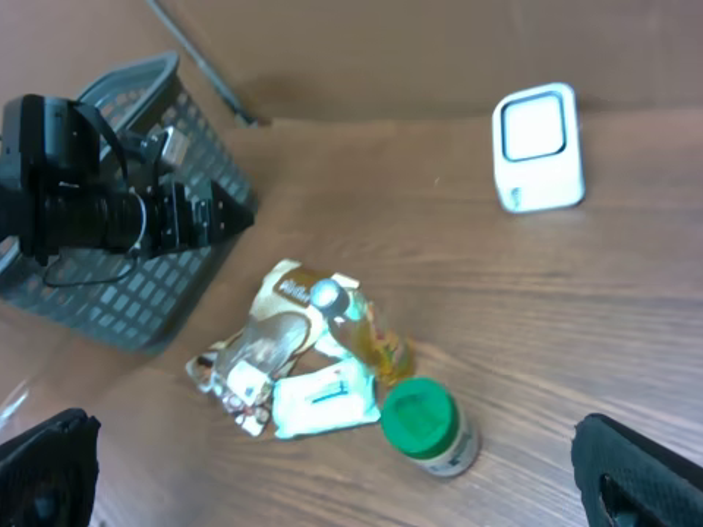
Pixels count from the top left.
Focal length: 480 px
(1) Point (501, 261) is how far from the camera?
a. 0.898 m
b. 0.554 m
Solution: b
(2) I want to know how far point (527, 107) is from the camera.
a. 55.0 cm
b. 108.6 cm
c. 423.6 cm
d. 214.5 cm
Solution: a
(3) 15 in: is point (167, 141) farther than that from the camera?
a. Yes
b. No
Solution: a
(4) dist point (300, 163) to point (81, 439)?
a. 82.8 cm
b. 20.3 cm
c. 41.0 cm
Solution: a
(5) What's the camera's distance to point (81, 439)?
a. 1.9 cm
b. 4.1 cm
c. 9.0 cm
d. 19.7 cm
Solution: c
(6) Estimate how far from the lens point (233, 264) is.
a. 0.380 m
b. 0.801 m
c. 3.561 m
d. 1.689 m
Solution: b
